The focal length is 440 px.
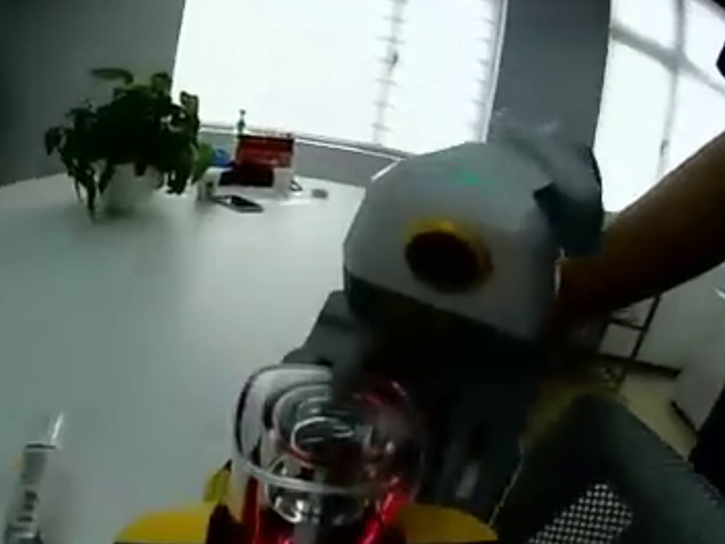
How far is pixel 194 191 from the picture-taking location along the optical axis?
116.9 cm

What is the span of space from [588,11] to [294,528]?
286.0 cm

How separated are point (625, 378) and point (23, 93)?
4182mm

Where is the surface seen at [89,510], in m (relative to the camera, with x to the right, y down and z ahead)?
(-0.173, 0.152, 0.207)

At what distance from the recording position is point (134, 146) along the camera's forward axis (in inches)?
30.37

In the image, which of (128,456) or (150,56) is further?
(150,56)

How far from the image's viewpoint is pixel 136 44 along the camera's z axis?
204.0 centimetres

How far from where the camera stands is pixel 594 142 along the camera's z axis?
2234 mm

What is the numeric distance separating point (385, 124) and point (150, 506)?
2.31 metres

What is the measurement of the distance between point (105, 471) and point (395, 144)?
7.548 ft

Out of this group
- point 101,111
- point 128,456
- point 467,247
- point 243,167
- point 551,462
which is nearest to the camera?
point 467,247

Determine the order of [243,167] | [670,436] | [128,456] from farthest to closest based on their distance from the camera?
[670,436], [243,167], [128,456]

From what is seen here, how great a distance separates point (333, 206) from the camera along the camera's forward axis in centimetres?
132.3

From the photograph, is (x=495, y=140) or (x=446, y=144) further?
(x=446, y=144)

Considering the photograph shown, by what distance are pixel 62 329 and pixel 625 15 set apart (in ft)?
10.10

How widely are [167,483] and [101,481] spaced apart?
48mm

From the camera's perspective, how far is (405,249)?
0.14m

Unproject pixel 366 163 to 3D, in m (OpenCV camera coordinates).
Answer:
(0.031, -0.599, 2.339)

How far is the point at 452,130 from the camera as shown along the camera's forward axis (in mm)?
2313

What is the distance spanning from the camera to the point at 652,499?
147mm

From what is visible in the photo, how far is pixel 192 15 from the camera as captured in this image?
2.07 metres

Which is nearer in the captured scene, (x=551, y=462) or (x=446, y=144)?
(x=551, y=462)

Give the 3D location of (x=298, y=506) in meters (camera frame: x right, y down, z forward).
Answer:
(-0.013, 0.051, 0.083)
